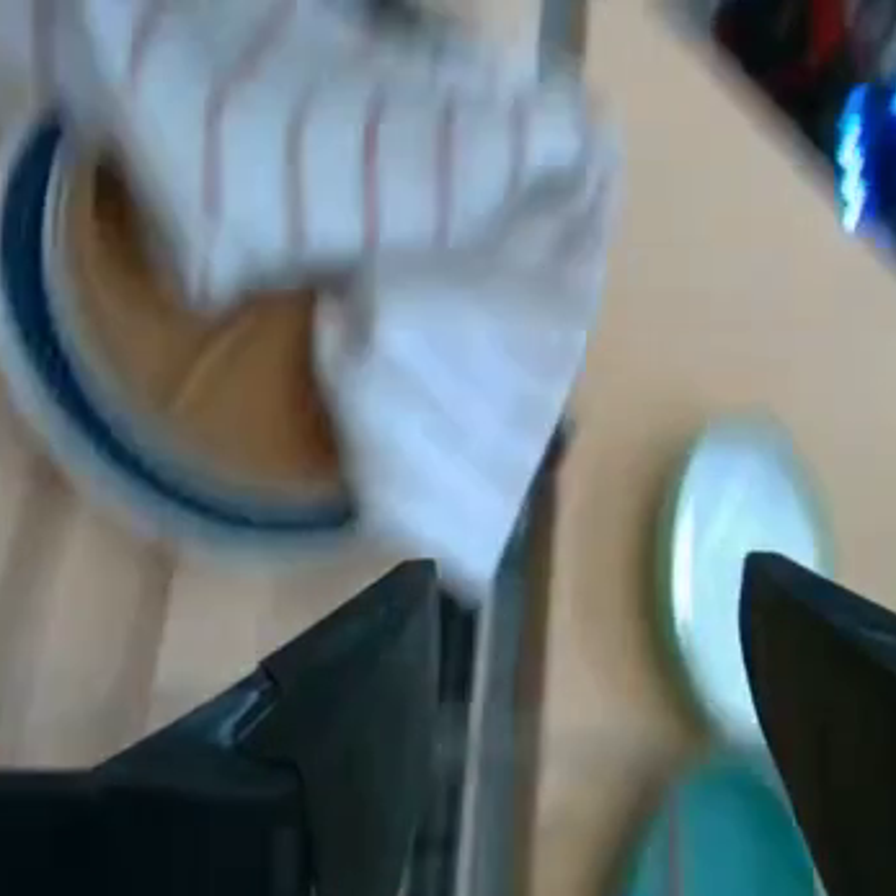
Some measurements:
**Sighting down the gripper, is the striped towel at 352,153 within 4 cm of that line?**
No

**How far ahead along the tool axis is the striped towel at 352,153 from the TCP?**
Around 0.270 m forward.

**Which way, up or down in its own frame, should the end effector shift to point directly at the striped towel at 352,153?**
You'd move up.

